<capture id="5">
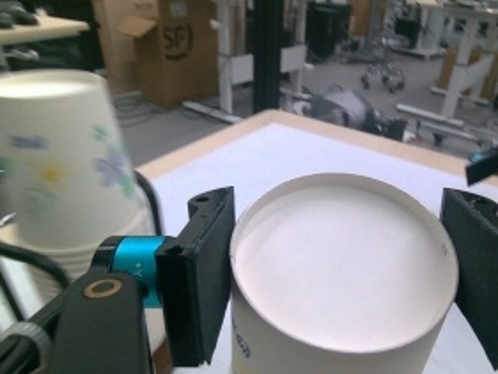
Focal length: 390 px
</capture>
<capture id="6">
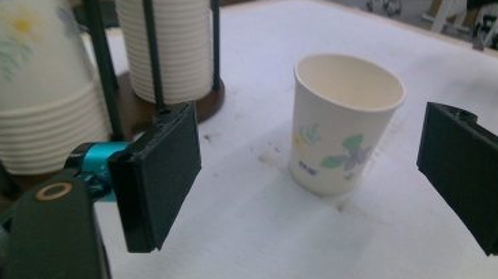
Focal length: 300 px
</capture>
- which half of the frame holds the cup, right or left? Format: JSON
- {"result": "right"}
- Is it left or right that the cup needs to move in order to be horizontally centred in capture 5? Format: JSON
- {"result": "right"}
